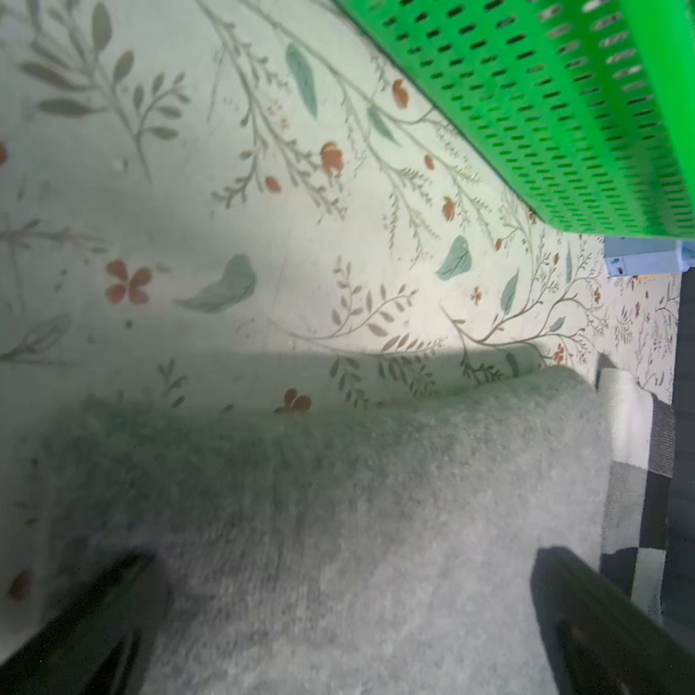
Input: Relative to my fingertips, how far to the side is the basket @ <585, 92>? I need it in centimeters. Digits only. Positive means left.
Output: -8.8
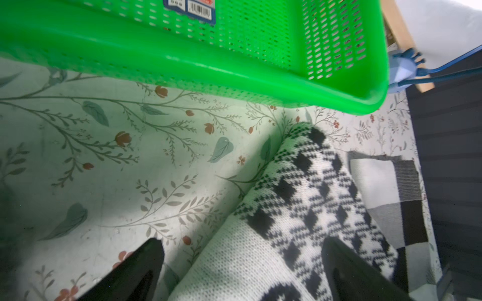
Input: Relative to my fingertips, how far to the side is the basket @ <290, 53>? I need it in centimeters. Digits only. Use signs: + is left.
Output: -7.2
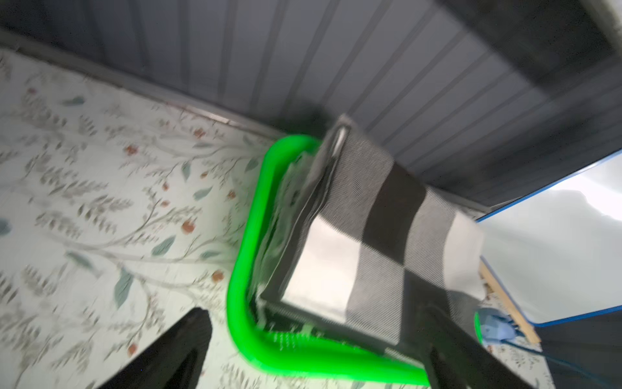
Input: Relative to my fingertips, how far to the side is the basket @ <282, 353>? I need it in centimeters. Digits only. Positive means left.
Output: 2.7
